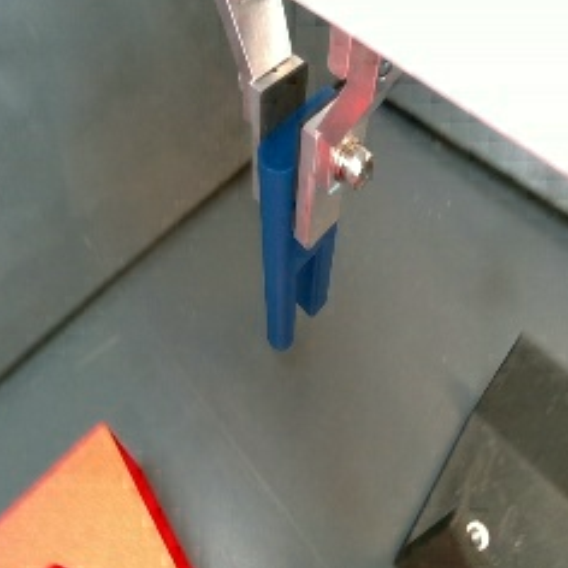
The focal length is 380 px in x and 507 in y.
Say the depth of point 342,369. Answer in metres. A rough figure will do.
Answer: 0.23
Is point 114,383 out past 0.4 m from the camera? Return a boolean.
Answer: false
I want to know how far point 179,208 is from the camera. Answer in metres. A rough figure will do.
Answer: 0.27
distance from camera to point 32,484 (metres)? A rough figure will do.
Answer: 0.20
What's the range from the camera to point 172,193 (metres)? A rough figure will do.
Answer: 0.27
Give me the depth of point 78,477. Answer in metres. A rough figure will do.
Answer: 0.15
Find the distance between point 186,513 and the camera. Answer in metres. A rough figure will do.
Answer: 0.19
